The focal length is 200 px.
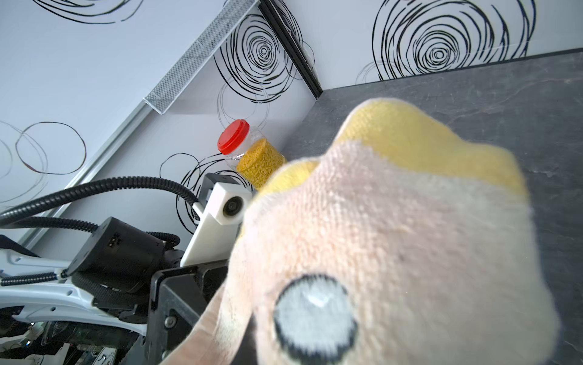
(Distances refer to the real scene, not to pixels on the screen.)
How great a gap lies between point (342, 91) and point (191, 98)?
0.50 m

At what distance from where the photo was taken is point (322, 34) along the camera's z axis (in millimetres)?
662

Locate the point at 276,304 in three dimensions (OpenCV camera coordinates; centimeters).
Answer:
(-0.3, 3.4, 6.2)

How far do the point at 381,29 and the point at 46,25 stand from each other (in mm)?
783

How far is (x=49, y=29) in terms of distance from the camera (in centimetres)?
44.8

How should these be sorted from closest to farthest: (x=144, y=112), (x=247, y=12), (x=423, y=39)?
(x=423, y=39)
(x=144, y=112)
(x=247, y=12)

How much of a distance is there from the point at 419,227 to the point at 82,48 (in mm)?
734

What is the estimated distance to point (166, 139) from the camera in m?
0.61

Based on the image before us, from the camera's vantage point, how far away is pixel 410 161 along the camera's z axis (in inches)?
2.77

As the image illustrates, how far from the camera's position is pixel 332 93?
74.9cm

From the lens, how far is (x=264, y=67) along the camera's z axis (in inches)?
28.73

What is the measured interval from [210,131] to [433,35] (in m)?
0.65

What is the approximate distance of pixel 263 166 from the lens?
23.18 inches

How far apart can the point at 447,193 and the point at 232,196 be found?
0.507ft

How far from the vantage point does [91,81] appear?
1.640 feet

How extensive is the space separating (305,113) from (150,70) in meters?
0.54

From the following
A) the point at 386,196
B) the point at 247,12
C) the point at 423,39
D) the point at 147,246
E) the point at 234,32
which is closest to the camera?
the point at 386,196

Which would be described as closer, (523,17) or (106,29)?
(523,17)

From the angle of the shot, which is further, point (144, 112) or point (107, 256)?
point (144, 112)

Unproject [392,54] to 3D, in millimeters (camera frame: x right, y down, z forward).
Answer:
(296, -326, 562)

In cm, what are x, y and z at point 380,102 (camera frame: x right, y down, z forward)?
(3.9, -3.0, 8.4)

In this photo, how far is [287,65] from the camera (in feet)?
2.54

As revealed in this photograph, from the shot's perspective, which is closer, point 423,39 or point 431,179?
point 431,179
